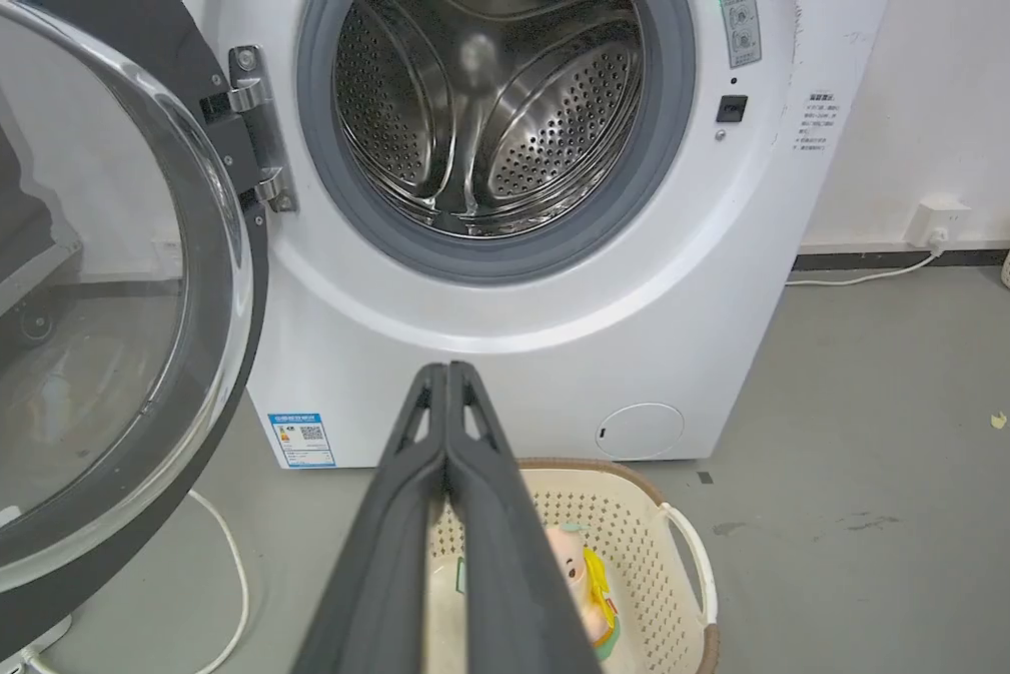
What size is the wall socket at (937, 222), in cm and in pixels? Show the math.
Real size ~ 11.6 cm
Edge pixels: (926, 247), (950, 197)
Size in the image = sqrt((950 - 926)**2 + (247 - 197)**2) = 55 px
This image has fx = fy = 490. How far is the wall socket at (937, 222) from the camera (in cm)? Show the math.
Depth = focal length * real size / size in the image = 490 * 11.6 / 55 = 103.3 cm
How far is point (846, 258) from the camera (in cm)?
106.5
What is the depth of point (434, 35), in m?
0.697
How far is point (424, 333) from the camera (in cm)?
55.9
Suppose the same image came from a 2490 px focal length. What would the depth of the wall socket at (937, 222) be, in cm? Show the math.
Depth = focal length * real size / size in the image = 2490 * 11.6 / 55 = 525.2 cm
